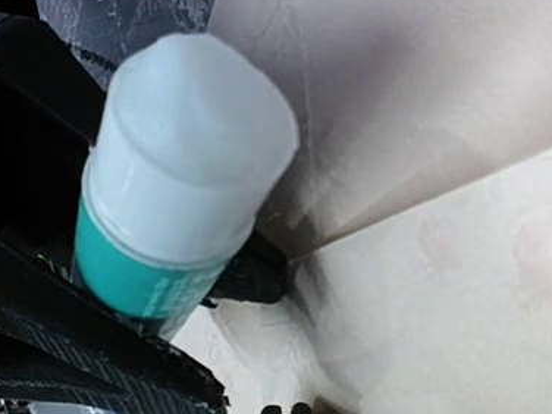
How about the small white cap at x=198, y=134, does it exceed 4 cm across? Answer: No.
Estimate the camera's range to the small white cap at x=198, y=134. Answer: 4.7 cm.
